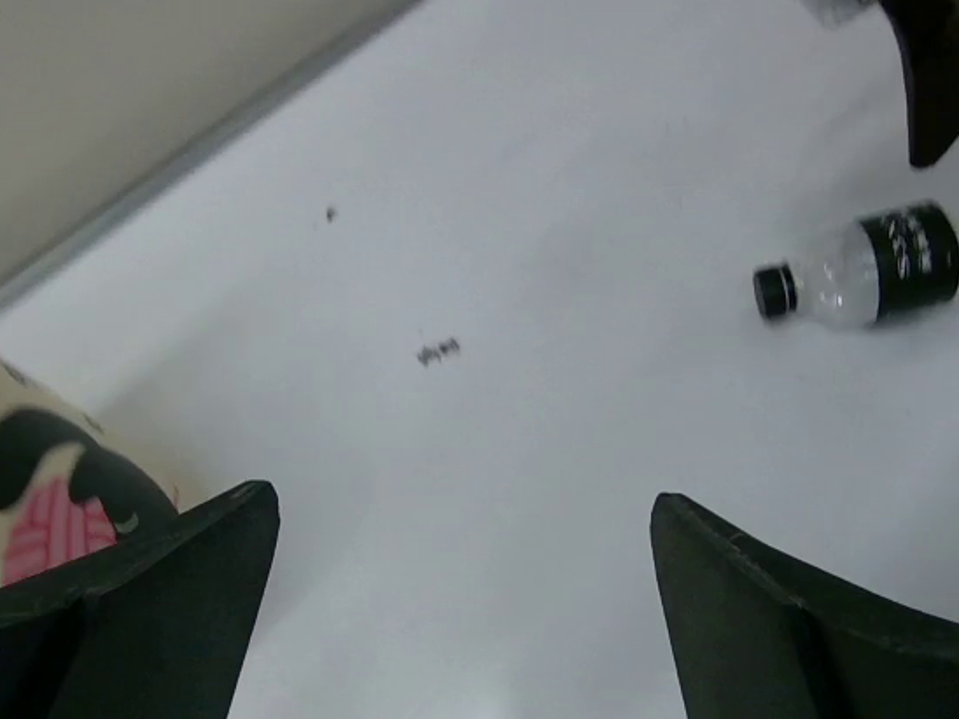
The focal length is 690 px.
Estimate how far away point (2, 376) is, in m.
0.259
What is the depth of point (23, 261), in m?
0.590
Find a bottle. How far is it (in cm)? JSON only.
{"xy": [898, 261], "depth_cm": 38.6}
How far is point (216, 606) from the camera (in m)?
0.118
